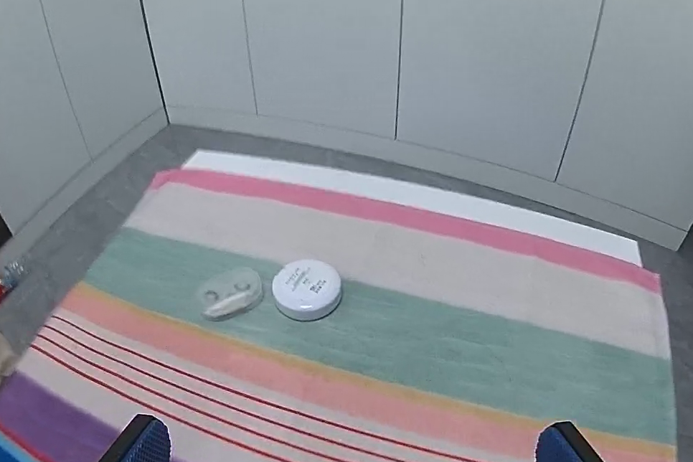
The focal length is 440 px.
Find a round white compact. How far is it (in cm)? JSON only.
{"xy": [305, 291], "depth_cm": 34.6}
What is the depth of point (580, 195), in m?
1.082
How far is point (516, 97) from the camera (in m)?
0.967
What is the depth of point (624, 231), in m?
1.090
